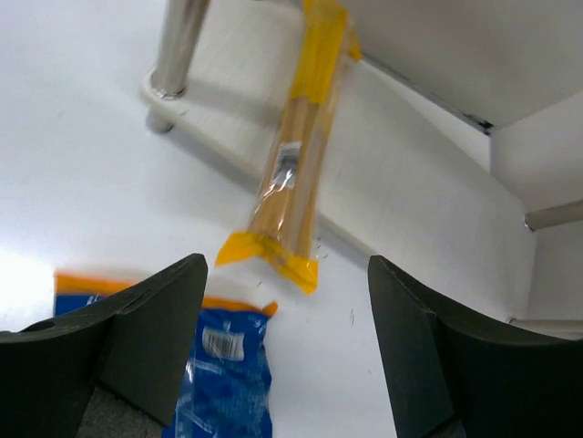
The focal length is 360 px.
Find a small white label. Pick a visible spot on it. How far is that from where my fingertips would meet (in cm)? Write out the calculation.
Where the fingertips would meet: pixel (285, 262), depth ≈ 14.9 cm
Small white label: pixel (219, 344), depth ≈ 29.6 cm
Ahead = object depth - fingertip depth = 29.6 - 14.9 = 14.7 cm
Right of the fingertips ≈ -6.0 cm
Down from the fingertips ≈ 8.7 cm
Distance = √(ahead² + right² + down²) = √(14.7² + (-6.0)² + 8.7²) = 18.1 cm
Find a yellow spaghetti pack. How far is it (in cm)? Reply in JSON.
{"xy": [278, 236], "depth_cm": 26.8}
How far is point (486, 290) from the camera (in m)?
0.42
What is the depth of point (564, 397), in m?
0.04
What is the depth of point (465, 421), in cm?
6.7
